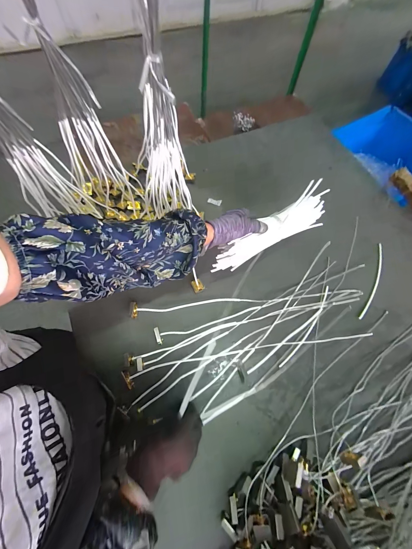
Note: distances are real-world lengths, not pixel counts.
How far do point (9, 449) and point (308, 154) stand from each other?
0.903 meters

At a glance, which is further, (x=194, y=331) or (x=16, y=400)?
(x=194, y=331)

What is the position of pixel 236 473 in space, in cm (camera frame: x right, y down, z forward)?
(5.9, 37.6, 41.9)

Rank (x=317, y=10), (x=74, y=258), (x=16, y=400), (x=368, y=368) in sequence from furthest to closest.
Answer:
1. (x=317, y=10)
2. (x=368, y=368)
3. (x=74, y=258)
4. (x=16, y=400)

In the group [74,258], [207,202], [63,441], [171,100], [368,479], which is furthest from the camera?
[207,202]

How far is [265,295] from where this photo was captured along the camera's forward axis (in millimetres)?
559

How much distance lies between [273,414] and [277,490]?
116mm

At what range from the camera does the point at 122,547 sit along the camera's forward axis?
0.281m

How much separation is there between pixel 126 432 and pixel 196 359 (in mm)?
181

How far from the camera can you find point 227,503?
401 mm

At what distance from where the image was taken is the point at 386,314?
55.1 centimetres

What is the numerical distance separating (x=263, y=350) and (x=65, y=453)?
39.9cm

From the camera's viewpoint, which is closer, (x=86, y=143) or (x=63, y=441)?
(x=63, y=441)

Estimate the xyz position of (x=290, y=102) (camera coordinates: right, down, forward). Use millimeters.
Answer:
(697, -1419, 1831)

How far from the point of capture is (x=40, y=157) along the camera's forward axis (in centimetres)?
40.2

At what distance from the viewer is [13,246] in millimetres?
212

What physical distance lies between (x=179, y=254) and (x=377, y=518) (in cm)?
55.7

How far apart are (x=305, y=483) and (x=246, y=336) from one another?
25.5 cm

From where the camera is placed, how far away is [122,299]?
0.539 m

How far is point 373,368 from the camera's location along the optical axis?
499 millimetres

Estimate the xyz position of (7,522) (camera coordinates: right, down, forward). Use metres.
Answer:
(-0.135, 0.170, 0.151)

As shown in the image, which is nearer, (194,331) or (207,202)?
(194,331)

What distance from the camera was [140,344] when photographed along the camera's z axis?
1.649ft
